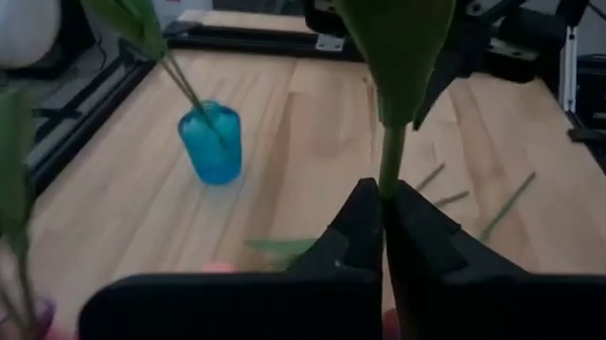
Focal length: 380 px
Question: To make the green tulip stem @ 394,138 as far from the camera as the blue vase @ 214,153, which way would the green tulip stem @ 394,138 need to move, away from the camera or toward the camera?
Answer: away from the camera

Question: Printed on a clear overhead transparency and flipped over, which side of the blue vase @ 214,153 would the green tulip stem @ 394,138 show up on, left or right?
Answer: left

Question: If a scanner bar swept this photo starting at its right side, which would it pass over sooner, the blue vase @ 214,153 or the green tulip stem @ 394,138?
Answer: the green tulip stem

